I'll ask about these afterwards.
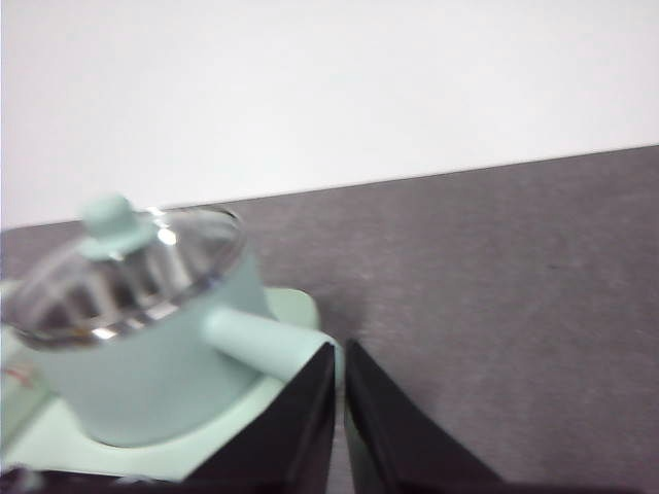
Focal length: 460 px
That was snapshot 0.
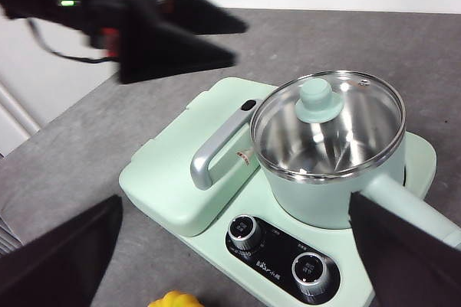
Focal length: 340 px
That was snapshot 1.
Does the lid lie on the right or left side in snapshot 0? left
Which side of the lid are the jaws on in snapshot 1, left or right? left
